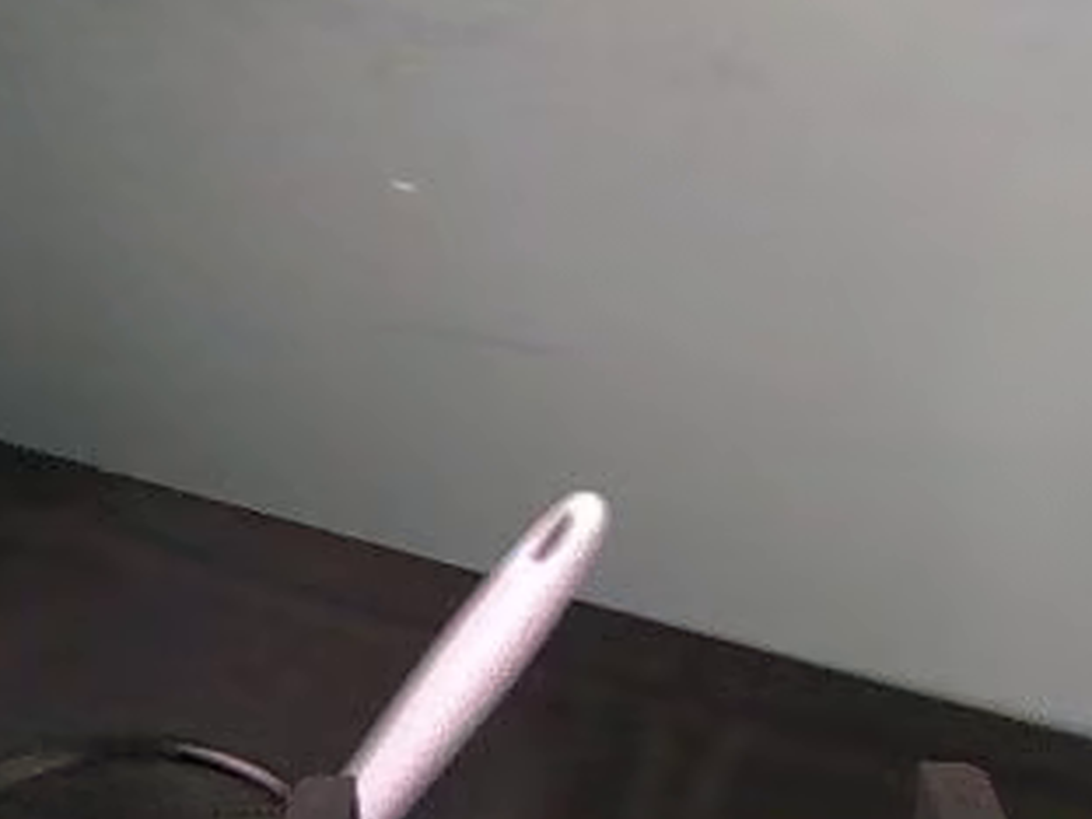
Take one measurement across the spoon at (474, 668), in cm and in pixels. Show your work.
Real span ≈ 1.6 cm
Edge pixels: (438, 640), (507, 694)
Apparent span = sqrt((507 - 438)^2 + (694 - 640)^2) = 88 px
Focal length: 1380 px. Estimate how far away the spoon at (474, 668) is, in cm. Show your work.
Depth = focal length * real span / apparent span = 1380 * 1.6 / 88 = 25.1 cm
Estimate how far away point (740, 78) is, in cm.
72.5
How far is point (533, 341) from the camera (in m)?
0.827
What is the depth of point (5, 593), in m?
0.498
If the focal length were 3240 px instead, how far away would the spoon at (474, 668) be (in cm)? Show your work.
Depth = focal length * real span / apparent span = 3240 * 1.6 / 88 = 58.9 cm
